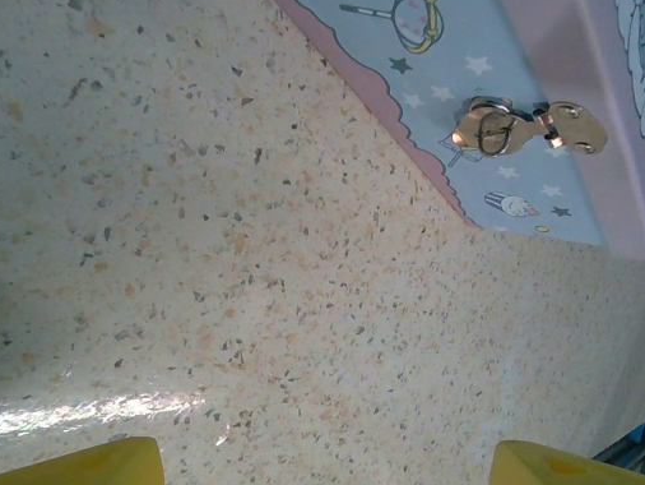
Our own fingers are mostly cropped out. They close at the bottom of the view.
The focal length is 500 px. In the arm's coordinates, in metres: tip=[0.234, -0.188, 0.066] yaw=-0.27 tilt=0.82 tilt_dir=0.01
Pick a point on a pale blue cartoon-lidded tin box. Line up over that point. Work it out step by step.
Pale blue cartoon-lidded tin box: pixel (462, 61)
Going straight down, the gripper lands at: (173, 369)
Error right in the image ≈ 0.059 m
Error up in the image ≈ 0.076 m
Image right, in the arm's axes = (cos(yaw), sin(yaw)) = (cos(-0.27), sin(-0.27)) = (0.964, -0.267)
Image up, in the arm's axes = (-sin(yaw), cos(yaw)) = (0.267, 0.964)
Move = error right × image right + error up × image up = 0.059 × (0.964, -0.267) + 0.076 × (0.267, 0.964) = (0.077, 0.058) m
Goal = tip + move = (0.234, -0.188) + (0.077, 0.058) = (0.311, -0.130) m
Distance to move = √(0.077² + 0.058²) = 0.096 m
Lined up before the move (within 0.02 m)? 0.096 ≥ 0.02, so no
